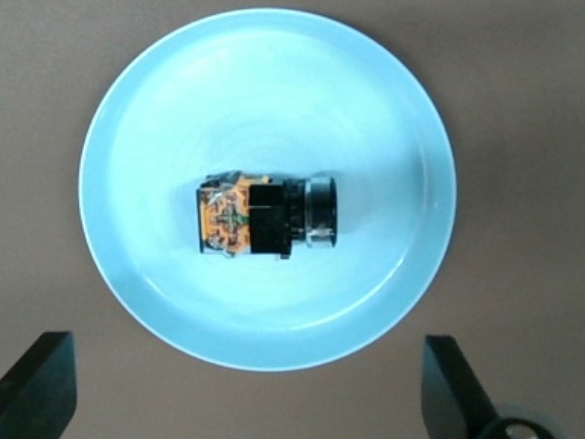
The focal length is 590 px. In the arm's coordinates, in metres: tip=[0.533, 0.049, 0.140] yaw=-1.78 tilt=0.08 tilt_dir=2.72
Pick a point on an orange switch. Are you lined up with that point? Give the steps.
Orange switch: pixel (267, 218)
Where the gripper would land: (267, 234)
Gap right in the picture ≈ 0.000 m
Gap up in the picture ≈ 0.008 m
Picture right, in the arm's axes = (cos(yaw), sin(yaw)) = (cos(-1.78), sin(-1.78)) = (-0.208, -0.978)
Picture up, in the arm's axes = (-sin(yaw), cos(yaw)) = (0.978, -0.208)
Move = gap right × picture right + gap up × picture up = 0.000 × (-0.208, -0.978) + 0.008 × (0.978, -0.208) = (0.008, -0.002) m
Target = tip + move = (0.533, 0.049) + (0.008, -0.002) = (0.541, 0.047) m
Length of the move = √(0.008² + (-0.002)²) = 0.008 m
Lined up (within 0.02 m)? 0.008 < 0.02, so yes
